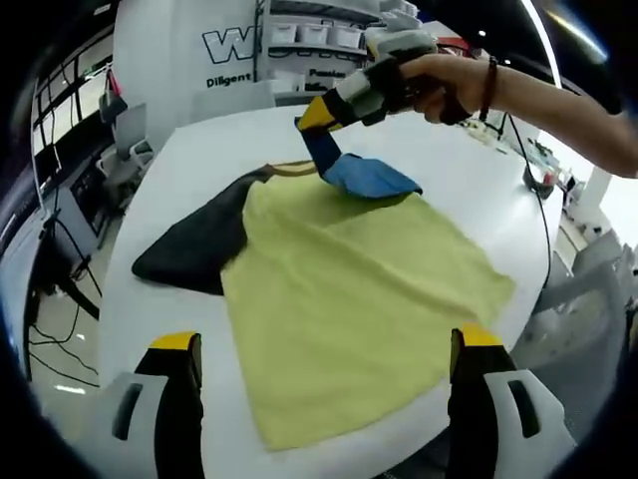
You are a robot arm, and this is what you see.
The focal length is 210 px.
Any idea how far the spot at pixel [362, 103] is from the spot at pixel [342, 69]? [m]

Approx. 3.081 metres.

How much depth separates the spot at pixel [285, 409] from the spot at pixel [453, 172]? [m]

Approx. 0.351 metres.

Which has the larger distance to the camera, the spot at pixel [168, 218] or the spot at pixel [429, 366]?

The spot at pixel [168, 218].

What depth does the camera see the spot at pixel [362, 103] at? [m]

Approx. 0.172 metres.

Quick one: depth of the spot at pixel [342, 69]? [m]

Approx. 2.258 metres.

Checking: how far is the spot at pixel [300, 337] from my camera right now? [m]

Approx. 0.180 metres.

